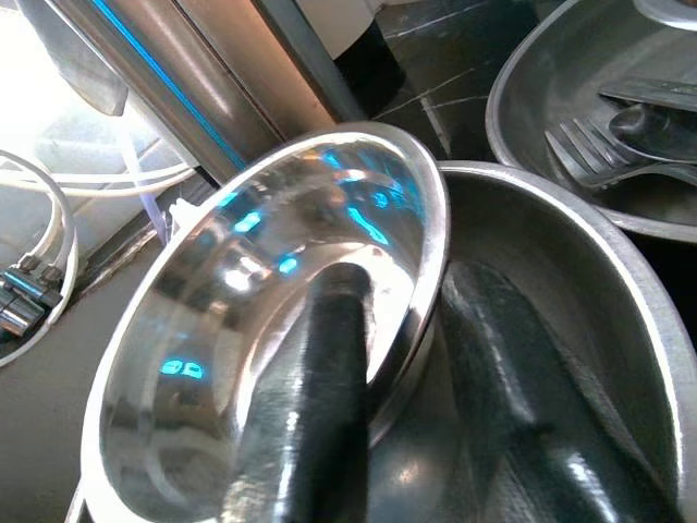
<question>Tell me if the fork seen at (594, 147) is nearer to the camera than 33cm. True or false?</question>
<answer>True</answer>
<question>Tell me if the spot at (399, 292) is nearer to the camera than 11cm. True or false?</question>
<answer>False</answer>
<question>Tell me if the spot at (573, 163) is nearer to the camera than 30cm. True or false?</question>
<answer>True</answer>
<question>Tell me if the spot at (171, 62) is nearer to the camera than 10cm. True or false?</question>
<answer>False</answer>
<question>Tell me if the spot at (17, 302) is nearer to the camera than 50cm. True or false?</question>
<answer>True</answer>
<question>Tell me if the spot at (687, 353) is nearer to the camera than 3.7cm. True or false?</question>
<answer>False</answer>
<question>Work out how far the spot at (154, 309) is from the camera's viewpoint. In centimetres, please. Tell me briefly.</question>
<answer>17.1cm or so.</answer>
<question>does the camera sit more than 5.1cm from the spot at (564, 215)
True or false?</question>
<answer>True</answer>
